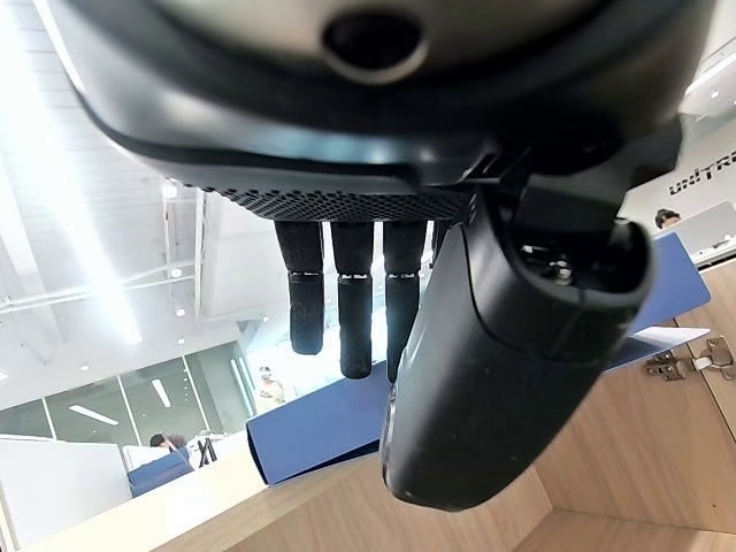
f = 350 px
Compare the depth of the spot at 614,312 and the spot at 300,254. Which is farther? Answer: spot at 300,254
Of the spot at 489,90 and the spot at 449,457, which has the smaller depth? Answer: spot at 489,90
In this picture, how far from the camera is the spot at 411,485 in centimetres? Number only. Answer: 8.8
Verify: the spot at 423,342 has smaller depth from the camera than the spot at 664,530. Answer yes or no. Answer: Yes.
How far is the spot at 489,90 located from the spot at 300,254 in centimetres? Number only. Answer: 11.0
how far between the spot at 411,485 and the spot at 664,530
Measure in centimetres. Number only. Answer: 55.4
